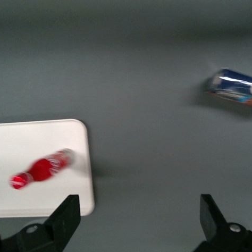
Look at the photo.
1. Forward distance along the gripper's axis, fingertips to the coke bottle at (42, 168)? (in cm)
26.1 centimeters
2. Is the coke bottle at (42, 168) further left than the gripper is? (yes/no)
Yes
